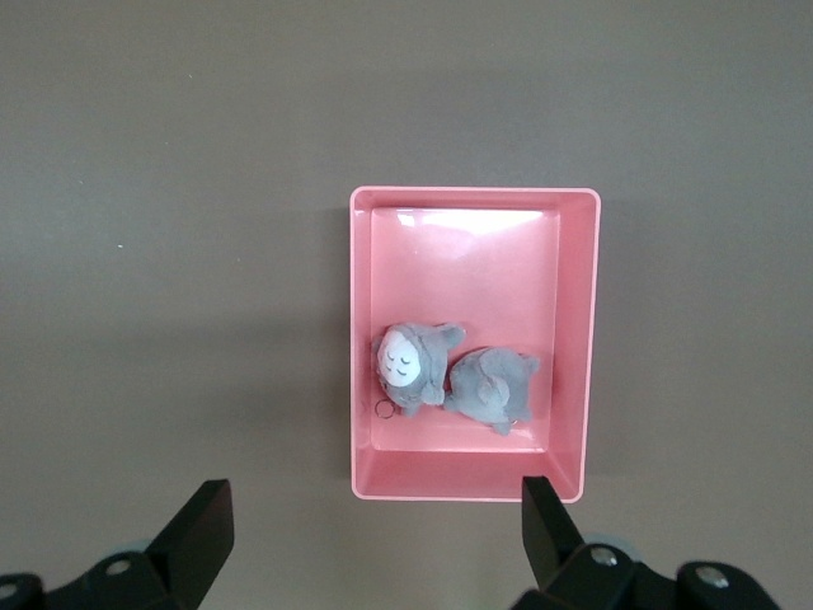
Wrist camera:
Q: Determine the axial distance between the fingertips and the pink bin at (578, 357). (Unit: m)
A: Still 0.345m.
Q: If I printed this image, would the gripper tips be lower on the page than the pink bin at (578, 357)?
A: Yes.
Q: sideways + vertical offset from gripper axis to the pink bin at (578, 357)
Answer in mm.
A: Move 191mm right and 34mm down.
